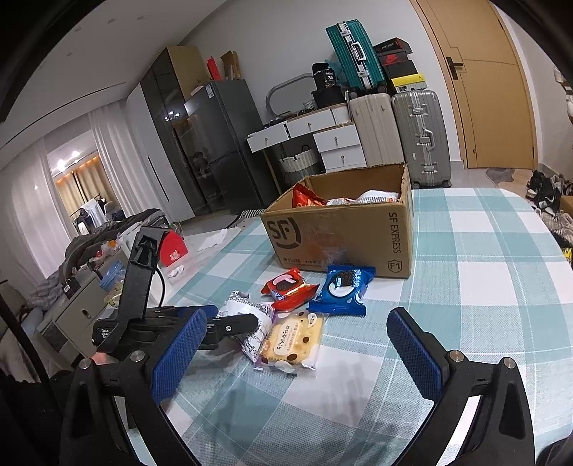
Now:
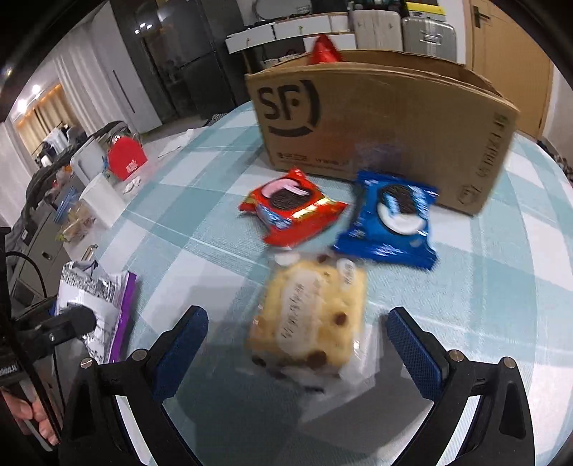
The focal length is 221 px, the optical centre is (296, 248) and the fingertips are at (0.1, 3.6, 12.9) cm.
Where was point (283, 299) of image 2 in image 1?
[279, 333]
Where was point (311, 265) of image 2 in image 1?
[295, 317]
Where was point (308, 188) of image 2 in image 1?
[296, 278]
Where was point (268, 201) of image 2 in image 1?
[275, 287]
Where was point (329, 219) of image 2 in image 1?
[307, 295]
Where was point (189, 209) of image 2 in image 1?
[230, 292]
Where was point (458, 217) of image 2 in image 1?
[395, 281]
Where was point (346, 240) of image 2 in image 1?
[312, 304]
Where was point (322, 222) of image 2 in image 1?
[302, 296]
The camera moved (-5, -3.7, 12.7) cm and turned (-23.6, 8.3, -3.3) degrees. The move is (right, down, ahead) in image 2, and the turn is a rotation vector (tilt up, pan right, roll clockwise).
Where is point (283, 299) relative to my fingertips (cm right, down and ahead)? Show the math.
In image 1: (279, 333)
Lens distortion: too large to triangulate
Estimated depth ≈ 11.9 cm
Right of the camera = (x − centre x) × depth ÷ focal length = (283 − 296) × 11.9 ÷ 221 = -0.7 cm
Down from the camera = (y − centre y) × depth ÷ focal length = (299 − 248) × 11.9 ÷ 221 = 2.7 cm
Offset = (right, down, depth) − fingertips = (-0.7, 2.7, 11.9) − (0.1, 3.6, 12.9) = (-0.8, -0.9, -1.0) cm
Between the fingers? maybe
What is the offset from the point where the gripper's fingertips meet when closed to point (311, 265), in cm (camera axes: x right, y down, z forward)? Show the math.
In image 1: (295, 317)
Lens distortion: small
Without the rotation = (295, 317) rotated by (23.6, -8.3, 3.3) degrees = (262, 223)
Disparity in x = 262 − 311 = -49 px
Pixels from centre = 262 − 296 = -34 px
Depth = (focal length × move right − pixels from centre × move ahead) ÷ disparity = (221 × (-5) − (-34) × 12.7) ÷ (-49) = (-1105 − (-431.8)) ÷ (-49) = -673.2 ÷ (-49) = 13.7 cm
Right of the camera = (x − centre x) × depth ÷ focal length = (311 − 296) × 13.7 ÷ 221 = 0.9 cm
Down from the camera = (y − centre y) × depth ÷ focal length = (265 − 248) × 13.7 ÷ 221 = 1.1 cm
Offset = (right, down, depth) − fingertips = (0.9, 1.1, 13.7) − (0.1, 3.6, 12.9) = (0.8, -2.5, 0.8) cm
Between the fingers? no
